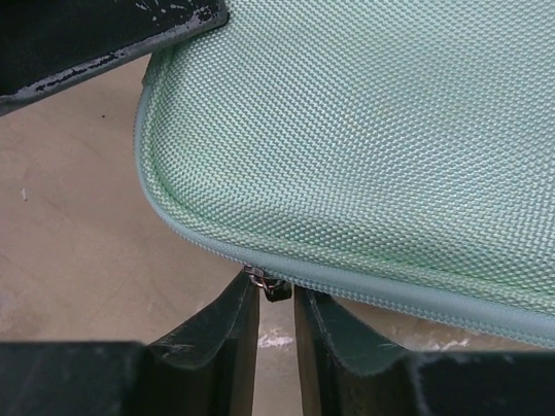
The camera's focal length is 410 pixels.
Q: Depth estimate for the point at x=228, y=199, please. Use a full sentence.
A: From the lens, the point at x=228, y=199 is about 4.6 inches away.
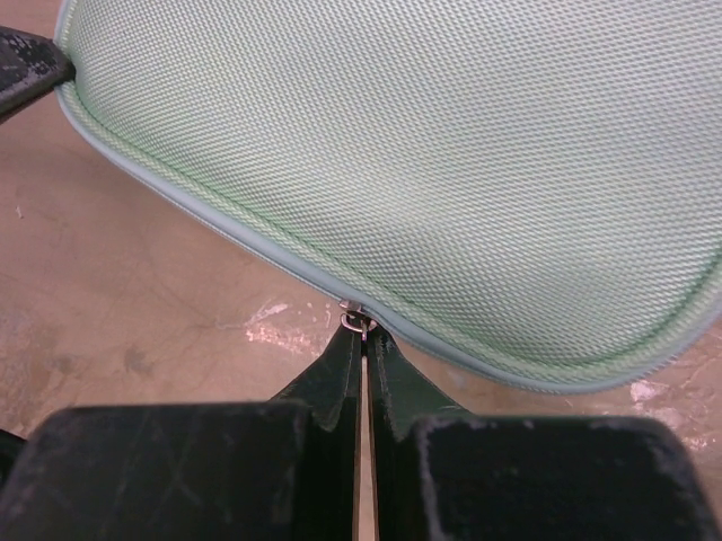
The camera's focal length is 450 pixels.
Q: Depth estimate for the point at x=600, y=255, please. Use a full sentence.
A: From the lens, the point at x=600, y=255 is about 4.2 inches away.
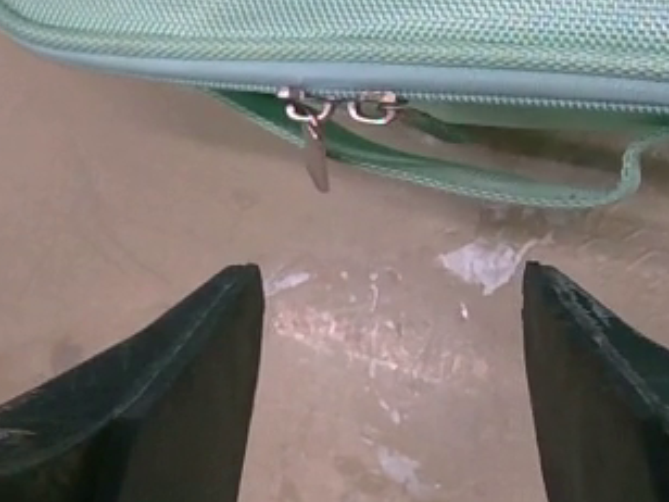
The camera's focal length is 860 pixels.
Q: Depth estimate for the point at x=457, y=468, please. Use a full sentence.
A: From the lens, the point at x=457, y=468 is about 10.2 inches away.
